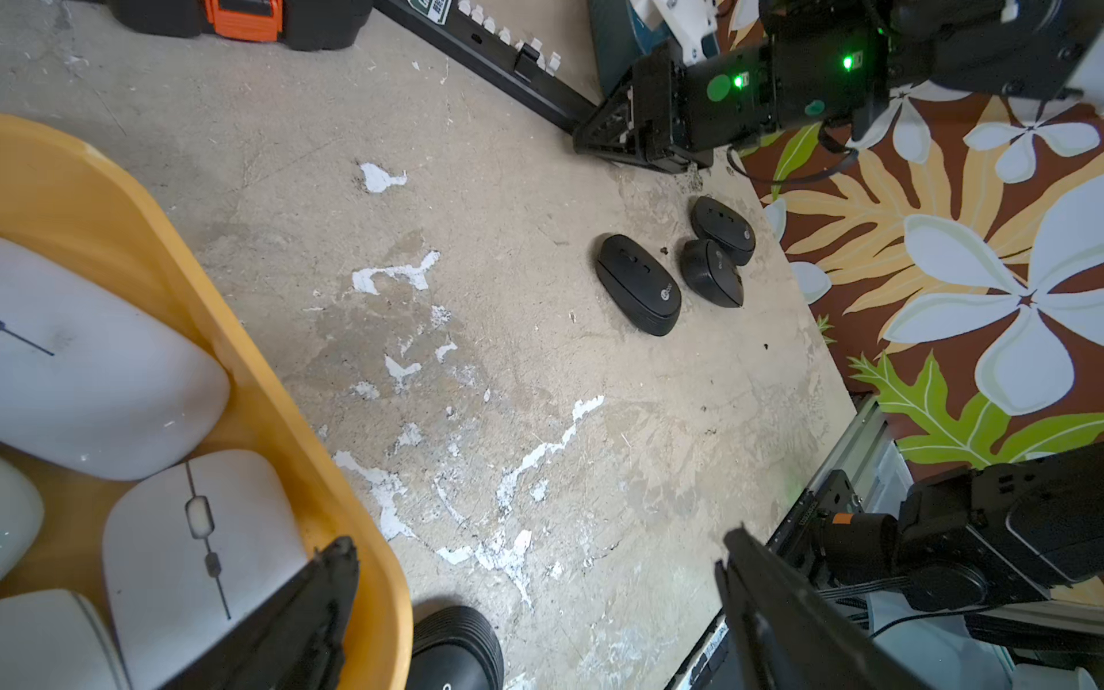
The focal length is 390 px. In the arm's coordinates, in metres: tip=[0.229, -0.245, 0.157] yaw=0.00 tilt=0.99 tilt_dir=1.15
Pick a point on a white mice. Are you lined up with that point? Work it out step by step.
White mice: at (201, 533)
Spot straight below the gripper: (406, 532)
Offset right in the picture ~ -0.085 m
Offset up in the picture ~ 0.002 m
Picture right, in the arm's axes = (cos(yaw), sin(yaw)) = (cos(0.00), sin(0.00)) = (1.000, 0.000)
Picture up, in the arm's axes = (-sin(yaw), cos(yaw)) = (0.000, 1.000)
Move = offset right * picture right + offset up * picture up = -0.085 * (1.000, 0.000) + 0.002 * (0.000, 1.000) = (-0.085, 0.002) m
Goal = tip + move = (0.229, -0.245) + (-0.085, 0.002) = (0.144, -0.243) m
Length of the move = sqrt((-0.085)**2 + 0.002**2) = 0.085 m
Lined up (within 0.02 m)? 0.085 >= 0.02, so no
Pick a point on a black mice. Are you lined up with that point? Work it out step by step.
Black mice: at (638, 281)
Spot straight below the gripper: (406, 532)
Offset right in the picture ~ 0.165 m
Offset up in the picture ~ 0.181 m
Picture right, in the arm's axes = (cos(yaw), sin(yaw)) = (cos(0.00), sin(0.00)) = (1.000, 0.000)
Picture up, in the arm's axes = (-sin(yaw), cos(yaw)) = (0.000, 1.000)
Move = offset right * picture right + offset up * picture up = 0.165 * (1.000, 0.000) + 0.181 * (0.000, 1.000) = (0.165, 0.181) m
Goal = tip + move = (0.229, -0.245) + (0.165, 0.181) = (0.394, -0.064) m
Length of the move = sqrt(0.165**2 + 0.181**2) = 0.245 m
Lined up (within 0.02 m)? 0.245 >= 0.02, so no
